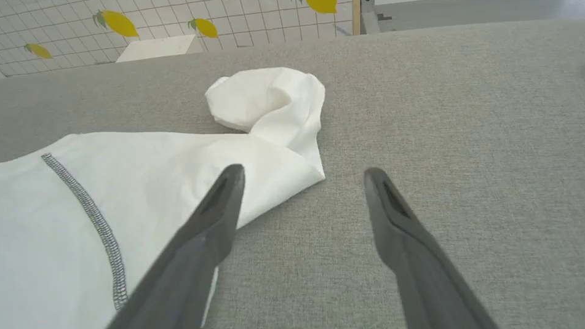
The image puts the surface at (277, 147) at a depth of one hundred ninety-eight millimetres.
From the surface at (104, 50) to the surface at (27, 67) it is three hundred thirty-nine millimetres.
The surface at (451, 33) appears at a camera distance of three hundred twenty millimetres.
